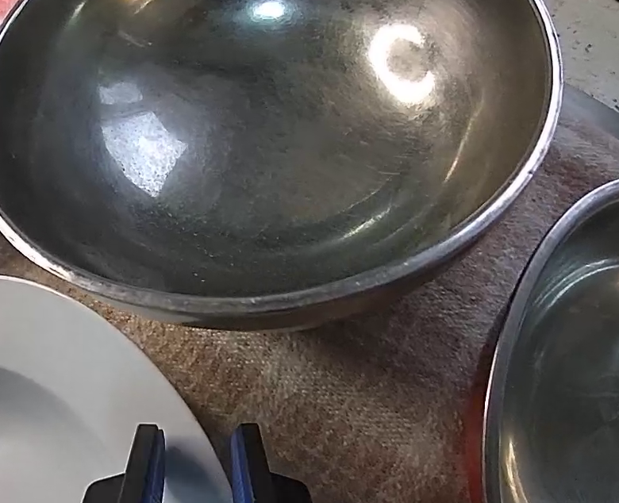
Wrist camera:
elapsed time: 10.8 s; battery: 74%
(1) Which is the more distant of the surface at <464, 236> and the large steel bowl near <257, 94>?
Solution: the large steel bowl near <257, 94>
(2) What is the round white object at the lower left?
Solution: A white plate
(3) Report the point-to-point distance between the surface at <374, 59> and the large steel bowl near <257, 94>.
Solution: about 35 millimetres
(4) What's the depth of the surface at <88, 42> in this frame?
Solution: about 130 millimetres
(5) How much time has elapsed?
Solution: 10.8 s
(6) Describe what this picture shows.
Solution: Two shiny metal bowls and a white plate sit on a brown, cloth-like surface, with the dark tips of a gripper at the bottom edge.
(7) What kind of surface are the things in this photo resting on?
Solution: They are resting on a brownish, textured surface that looks like cloth.
